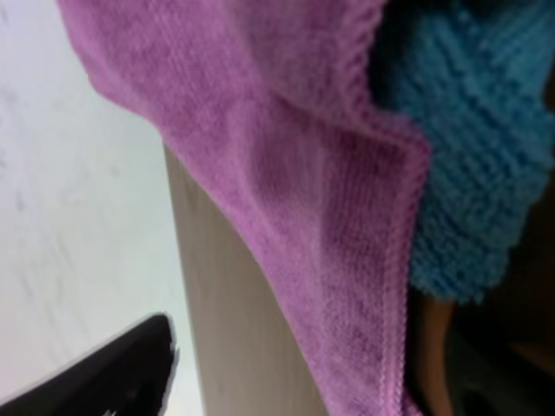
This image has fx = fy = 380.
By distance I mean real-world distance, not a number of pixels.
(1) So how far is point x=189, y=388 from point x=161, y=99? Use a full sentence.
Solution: A string stretched from point x=189, y=388 to point x=161, y=99 would measure 57.1 centimetres.
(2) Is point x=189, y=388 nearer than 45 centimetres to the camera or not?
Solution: no
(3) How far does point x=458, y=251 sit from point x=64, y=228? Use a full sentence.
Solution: A string stretched from point x=64, y=228 to point x=458, y=251 would measure 41.8 centimetres.
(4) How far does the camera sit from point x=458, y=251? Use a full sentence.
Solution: Seen from the camera, point x=458, y=251 lies at a depth of 6.6 centimetres.
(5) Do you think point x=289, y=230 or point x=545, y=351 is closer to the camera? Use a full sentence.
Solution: Looking at point x=289, y=230 and point x=545, y=351, what sits nearer the lens is point x=545, y=351.
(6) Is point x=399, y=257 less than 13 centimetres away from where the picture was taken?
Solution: yes
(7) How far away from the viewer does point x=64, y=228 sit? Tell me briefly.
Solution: The z-distance from the camera to point x=64, y=228 is 40.0 centimetres.
